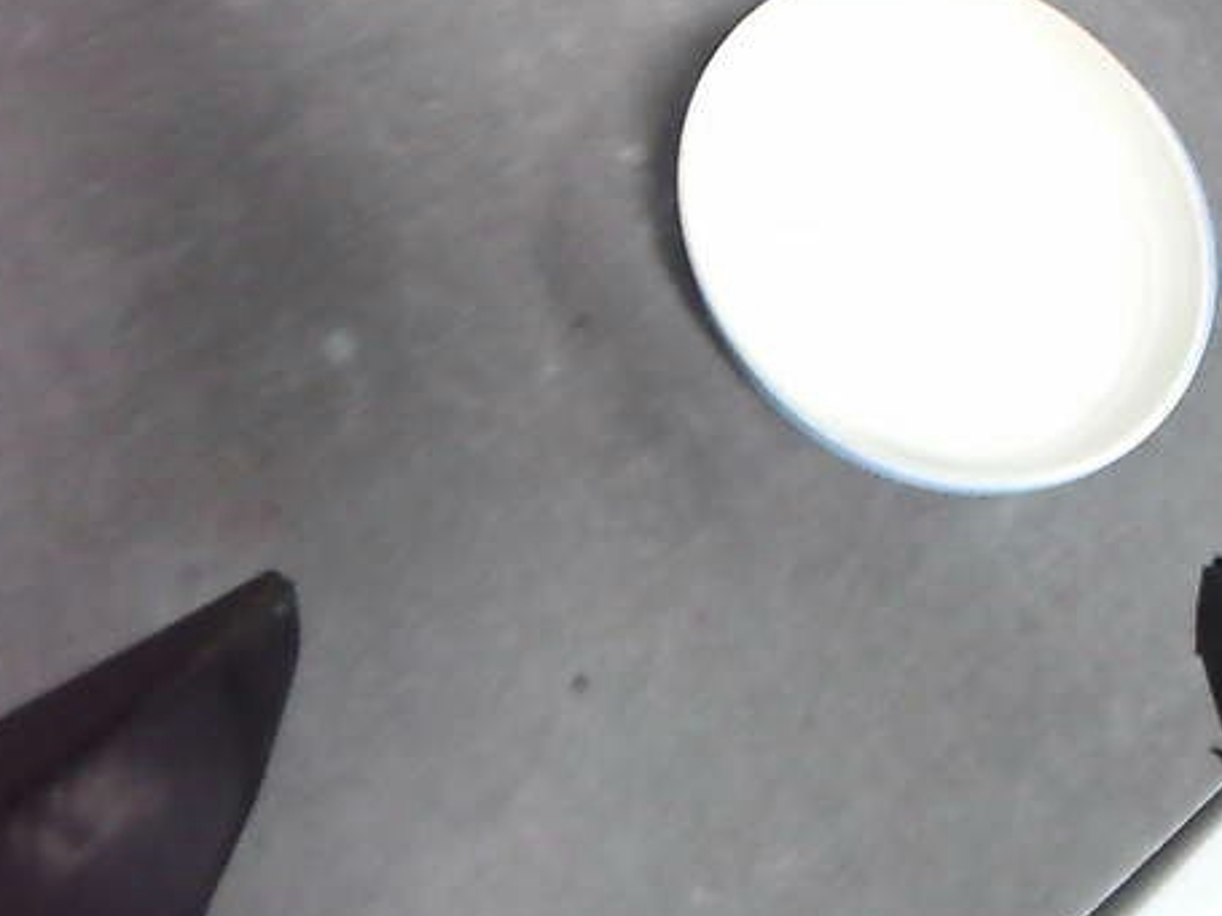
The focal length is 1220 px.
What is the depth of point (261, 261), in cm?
41.3
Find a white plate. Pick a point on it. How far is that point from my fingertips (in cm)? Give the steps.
Where the fingertips would meet: pixel (763, 600), depth ≈ 12.3 cm
White plate: pixel (944, 218), depth ≈ 45.9 cm
Ahead = object depth - fingertip depth = 45.9 - 12.3 = 33.6 cm
Right of the fingertips ≈ 7.1 cm
Down from the fingertips ≈ -6.3 cm
Total distance = √(ahead² + right² + down²) = √(33.6² + 7.1² + (-6.3)²) = 34.9 cm
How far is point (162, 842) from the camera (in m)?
0.099
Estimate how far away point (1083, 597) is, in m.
0.432
